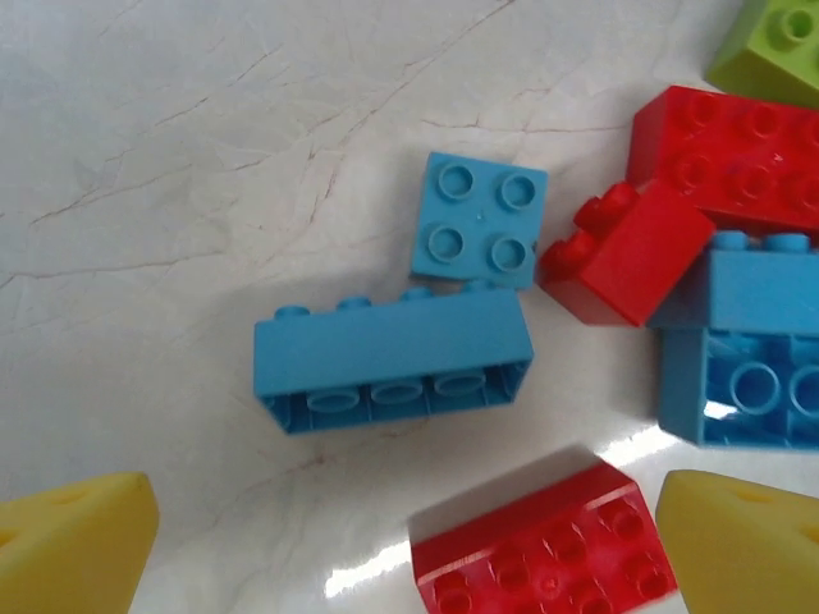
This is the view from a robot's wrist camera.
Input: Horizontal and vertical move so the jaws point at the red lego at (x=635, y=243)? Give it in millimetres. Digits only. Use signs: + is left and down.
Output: -55, -34
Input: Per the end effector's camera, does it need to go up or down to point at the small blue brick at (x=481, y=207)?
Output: up
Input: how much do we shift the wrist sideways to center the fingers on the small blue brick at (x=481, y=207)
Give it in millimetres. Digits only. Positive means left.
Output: -20
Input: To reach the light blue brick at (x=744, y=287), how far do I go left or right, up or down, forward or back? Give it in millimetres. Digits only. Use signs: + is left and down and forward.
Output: -81, -25, 41
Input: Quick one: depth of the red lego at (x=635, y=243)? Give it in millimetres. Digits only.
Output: 119
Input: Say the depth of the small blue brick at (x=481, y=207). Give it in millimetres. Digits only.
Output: 130
